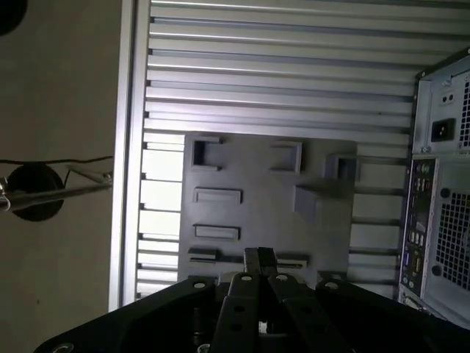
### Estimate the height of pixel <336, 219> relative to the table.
0.144 metres

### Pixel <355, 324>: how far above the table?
0.274 metres

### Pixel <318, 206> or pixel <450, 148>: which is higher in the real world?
Pixel <318, 206>

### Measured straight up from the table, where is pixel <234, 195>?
0.016 metres

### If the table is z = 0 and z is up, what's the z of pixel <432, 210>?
0.058 metres

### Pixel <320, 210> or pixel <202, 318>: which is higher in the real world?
Pixel <202, 318>

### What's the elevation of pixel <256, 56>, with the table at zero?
0.000 metres

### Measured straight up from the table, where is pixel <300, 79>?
0.000 metres

